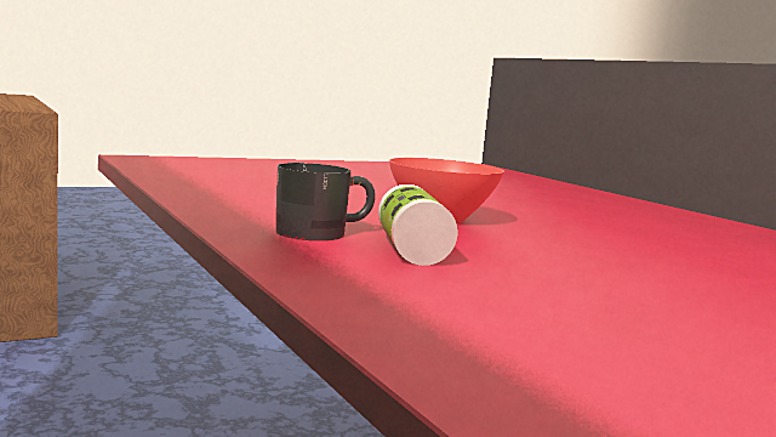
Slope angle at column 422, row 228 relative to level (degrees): 90°
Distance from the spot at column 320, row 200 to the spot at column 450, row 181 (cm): 18.8 cm
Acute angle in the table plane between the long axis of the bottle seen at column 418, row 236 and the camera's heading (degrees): 9°
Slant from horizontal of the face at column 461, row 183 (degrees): 67°
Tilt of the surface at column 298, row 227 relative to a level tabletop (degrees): 88°
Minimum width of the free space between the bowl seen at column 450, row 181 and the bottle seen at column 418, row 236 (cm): 3.9 cm
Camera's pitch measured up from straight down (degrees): 79°
